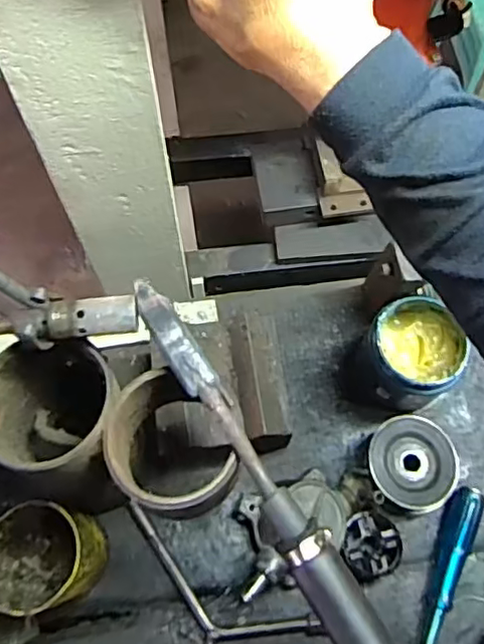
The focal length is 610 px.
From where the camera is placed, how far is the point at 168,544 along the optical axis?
0.597 metres

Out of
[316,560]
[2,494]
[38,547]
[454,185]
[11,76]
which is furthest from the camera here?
[2,494]

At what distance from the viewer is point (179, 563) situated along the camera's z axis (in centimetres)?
59.4

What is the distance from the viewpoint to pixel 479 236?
29.1 cm

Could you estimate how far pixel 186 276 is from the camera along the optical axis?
36.06 inches

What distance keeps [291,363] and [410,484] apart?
166 mm

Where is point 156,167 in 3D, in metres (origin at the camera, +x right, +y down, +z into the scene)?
(-0.092, -0.168, 0.643)

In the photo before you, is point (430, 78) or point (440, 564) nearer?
point (430, 78)

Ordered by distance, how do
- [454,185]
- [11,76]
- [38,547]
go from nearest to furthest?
[454,185], [11,76], [38,547]

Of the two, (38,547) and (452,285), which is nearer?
(452,285)

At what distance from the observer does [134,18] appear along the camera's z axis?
0.465 metres

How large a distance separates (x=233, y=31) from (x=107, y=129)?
0.311m

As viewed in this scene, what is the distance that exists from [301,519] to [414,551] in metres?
0.270

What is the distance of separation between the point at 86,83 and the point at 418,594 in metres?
0.548

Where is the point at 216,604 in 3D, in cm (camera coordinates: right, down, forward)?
(-2.1, 24.6, 58.5)

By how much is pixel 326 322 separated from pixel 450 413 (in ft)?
0.514

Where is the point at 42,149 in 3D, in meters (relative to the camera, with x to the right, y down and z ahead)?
(-0.201, -0.176, 0.601)

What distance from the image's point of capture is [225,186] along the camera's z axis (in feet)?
5.398

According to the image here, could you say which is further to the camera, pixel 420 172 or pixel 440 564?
pixel 440 564

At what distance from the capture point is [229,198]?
5.437 ft

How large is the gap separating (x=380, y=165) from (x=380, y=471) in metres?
0.362

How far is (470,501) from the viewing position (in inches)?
23.06

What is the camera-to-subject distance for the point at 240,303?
682 mm
